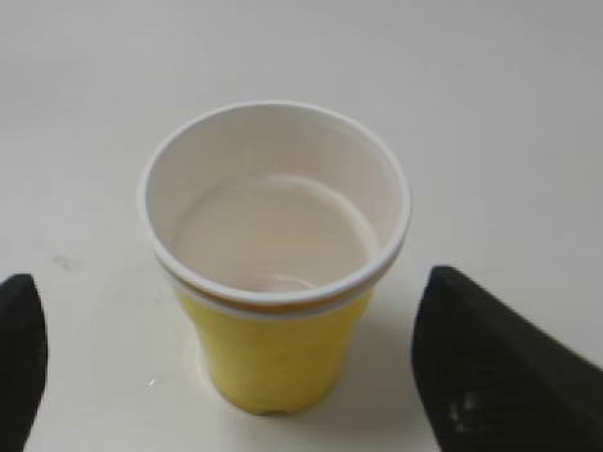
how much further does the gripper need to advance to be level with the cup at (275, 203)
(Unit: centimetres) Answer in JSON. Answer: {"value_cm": 8.3}
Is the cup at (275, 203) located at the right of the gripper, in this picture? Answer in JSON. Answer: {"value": true}
